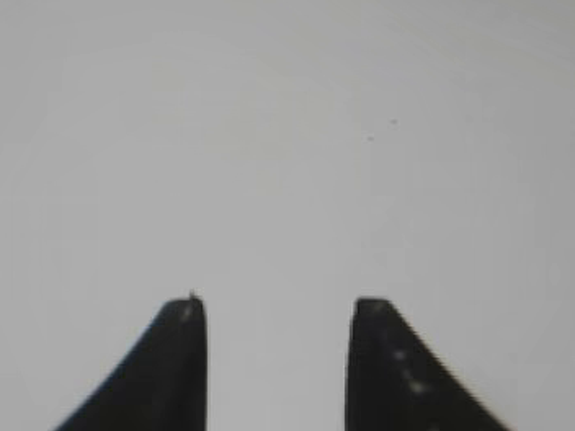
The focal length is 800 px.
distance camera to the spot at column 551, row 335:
359mm
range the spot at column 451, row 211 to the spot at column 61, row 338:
195mm
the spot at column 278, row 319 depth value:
367mm
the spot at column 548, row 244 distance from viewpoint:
387mm
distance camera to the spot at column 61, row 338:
365mm
